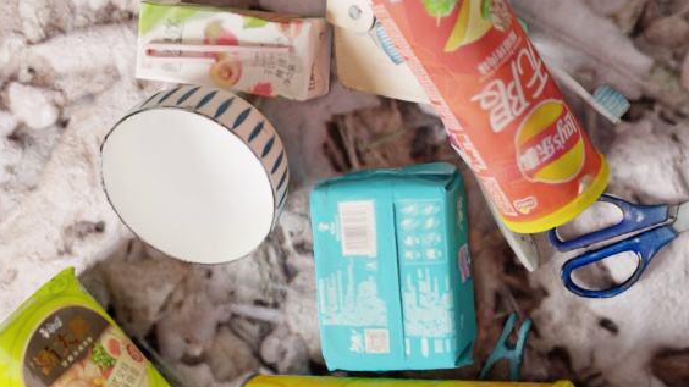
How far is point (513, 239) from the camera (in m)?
0.68
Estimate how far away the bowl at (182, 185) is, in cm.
71.1
